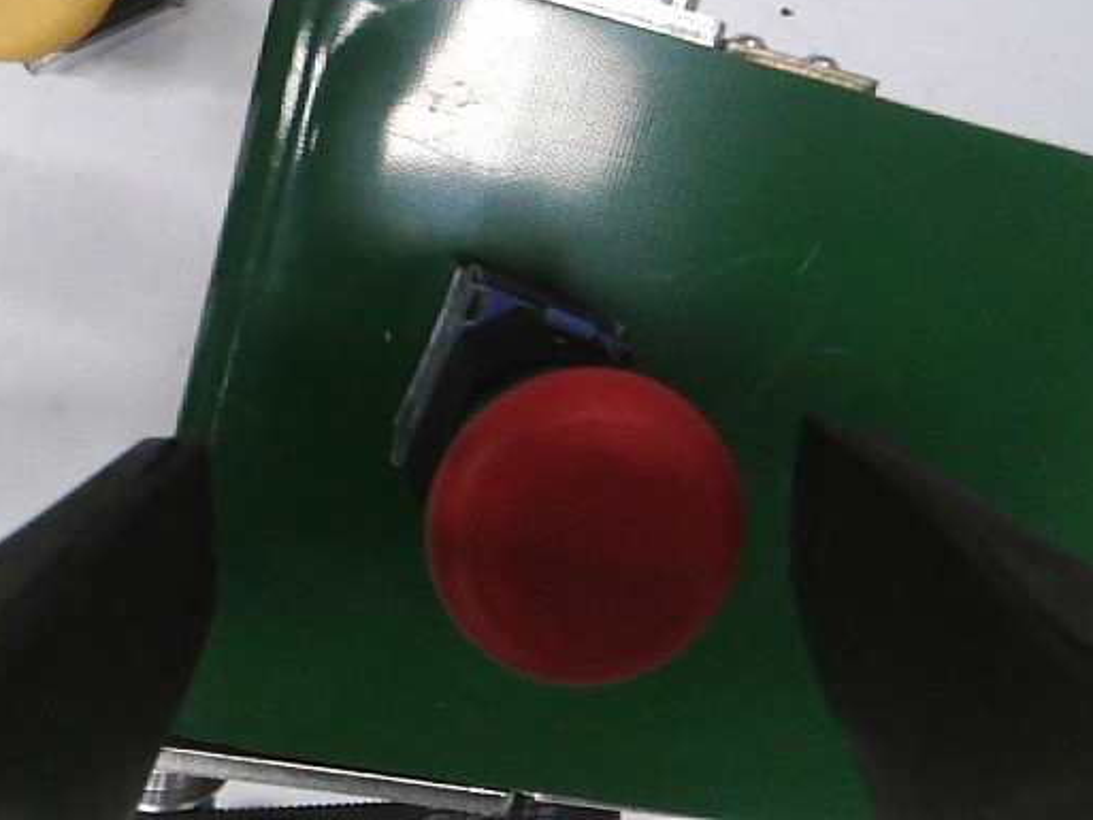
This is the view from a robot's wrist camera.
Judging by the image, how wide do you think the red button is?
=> 1.6 inches
